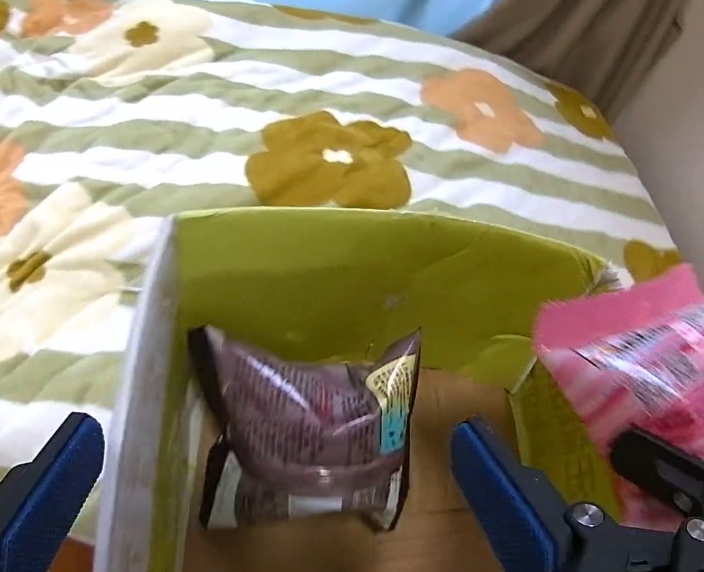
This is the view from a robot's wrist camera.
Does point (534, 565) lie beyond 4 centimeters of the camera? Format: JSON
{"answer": true}
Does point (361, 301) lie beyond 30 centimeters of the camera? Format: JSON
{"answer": false}
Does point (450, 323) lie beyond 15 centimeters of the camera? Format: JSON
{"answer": true}
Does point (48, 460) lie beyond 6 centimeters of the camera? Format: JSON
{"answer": true}
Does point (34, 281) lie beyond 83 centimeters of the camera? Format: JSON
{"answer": false}
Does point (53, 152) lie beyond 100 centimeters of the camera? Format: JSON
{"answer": false}
